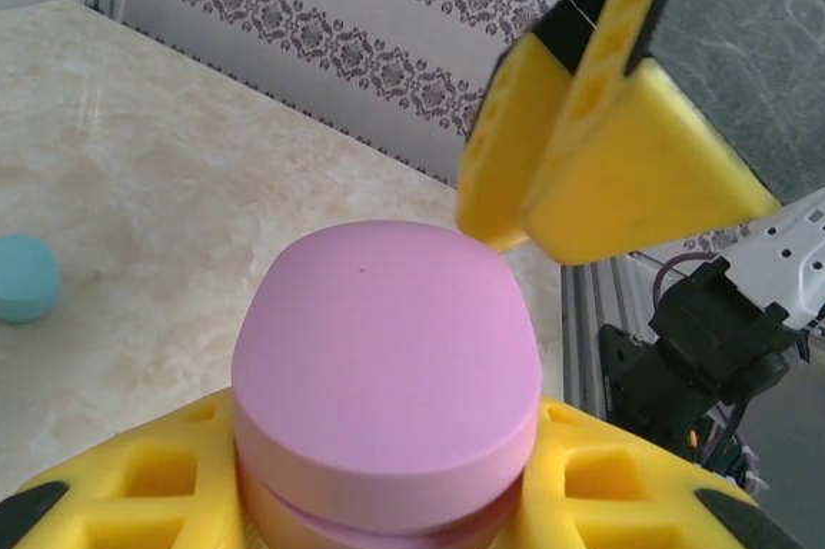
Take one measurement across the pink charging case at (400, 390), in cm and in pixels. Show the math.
Actual size ≈ 3.5 cm
Endpoints: (233, 390), (539, 390)
Apparent size = 539 - 233 = 306 px
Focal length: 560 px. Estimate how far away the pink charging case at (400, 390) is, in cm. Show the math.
Depth = focal length × actual size / apparent size = 560 × 3.5 / 306 = 6.4 cm
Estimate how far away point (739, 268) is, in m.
0.401
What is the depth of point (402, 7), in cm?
69.3
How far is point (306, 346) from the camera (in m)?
0.068
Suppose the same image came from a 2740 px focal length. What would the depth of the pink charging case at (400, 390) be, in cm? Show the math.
Depth = focal length × actual size / apparent size = 2740 × 3.5 / 306 = 31.3 cm
